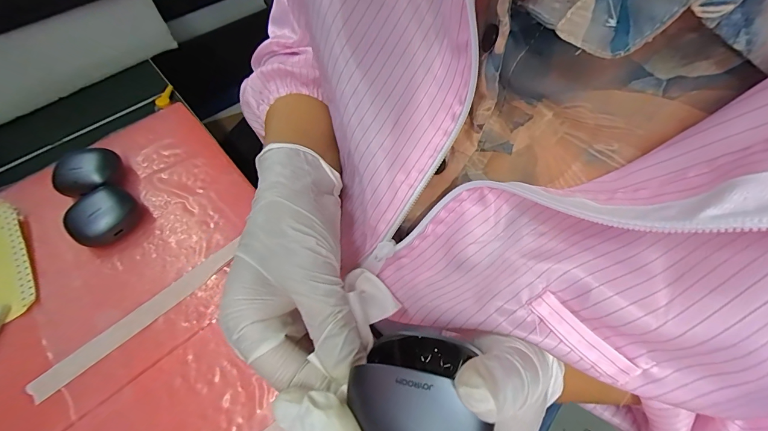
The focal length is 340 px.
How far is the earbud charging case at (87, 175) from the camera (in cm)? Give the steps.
Endpoints: (52, 184), (121, 159)
Physical span ≈ 7.3 cm
Apparent span = √((121 - 52)² + (184 - 159)²) = 73 px
Depth = focal length × physical span / apparent span = 340 × 7.3 / 73 = 34.0 cm
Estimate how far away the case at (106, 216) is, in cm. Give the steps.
Endpoints: (68, 234), (136, 199)
Physical span ≈ 7.0 cm
Apparent span = √((136 - 68)² + (234 - 199)²) = 76 px
Depth = focal length × physical span / apparent span = 340 × 7.0 / 76 = 31.3 cm
